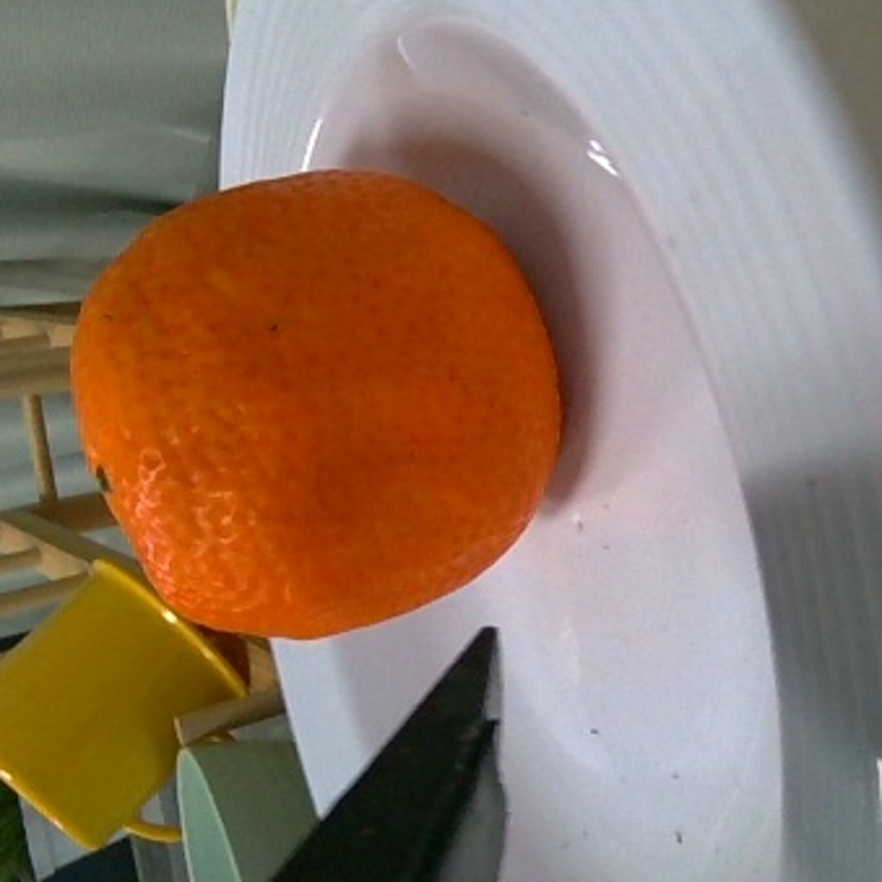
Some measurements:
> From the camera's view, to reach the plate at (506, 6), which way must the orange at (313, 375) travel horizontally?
right
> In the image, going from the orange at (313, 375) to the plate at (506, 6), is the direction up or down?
up
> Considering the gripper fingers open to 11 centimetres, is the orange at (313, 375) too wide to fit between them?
No.
